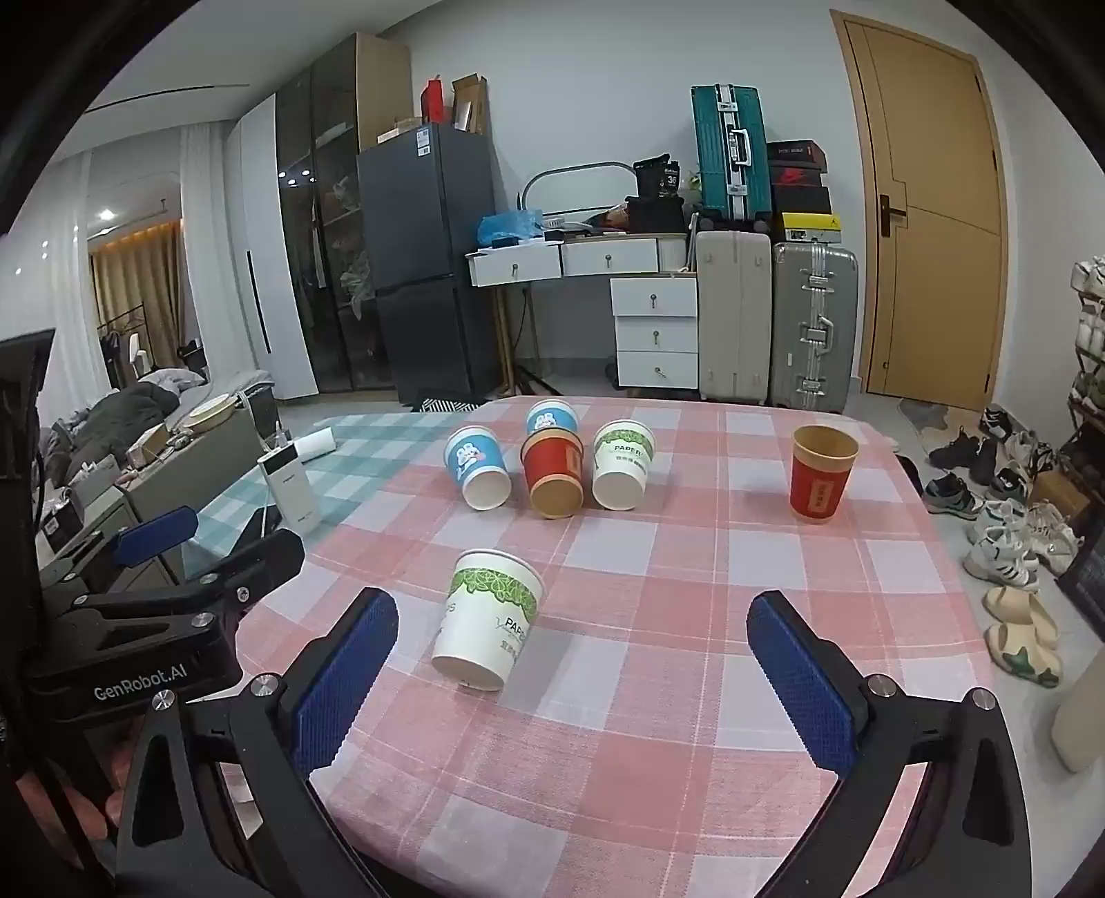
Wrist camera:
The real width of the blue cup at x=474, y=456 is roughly 6.0 centimetres.
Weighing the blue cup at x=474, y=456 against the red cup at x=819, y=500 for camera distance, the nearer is the red cup.
